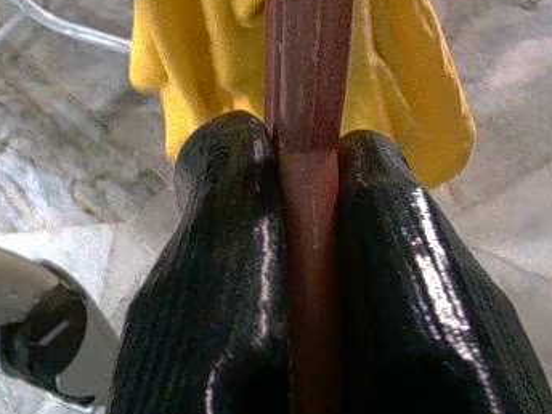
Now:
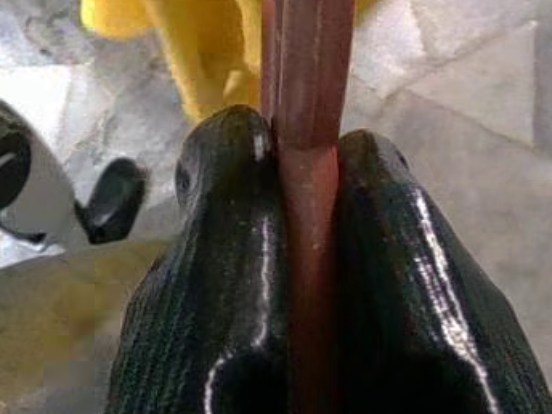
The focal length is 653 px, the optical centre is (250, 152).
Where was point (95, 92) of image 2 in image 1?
[137, 248]
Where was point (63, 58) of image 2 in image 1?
[106, 217]
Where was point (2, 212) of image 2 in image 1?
[57, 377]
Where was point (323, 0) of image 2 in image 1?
on the gripper
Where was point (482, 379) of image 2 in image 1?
on the gripper
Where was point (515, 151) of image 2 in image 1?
out of view
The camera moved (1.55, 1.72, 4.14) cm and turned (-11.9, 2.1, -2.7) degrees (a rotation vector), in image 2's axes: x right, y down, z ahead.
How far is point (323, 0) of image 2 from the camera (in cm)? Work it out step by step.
In image 1: it moves with the camera, so can't triangulate
Depth by eye: about 8.2 cm
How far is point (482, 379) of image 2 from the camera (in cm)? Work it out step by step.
In image 1: it moves with the camera, so can't triangulate
Depth by eye: about 5.8 cm
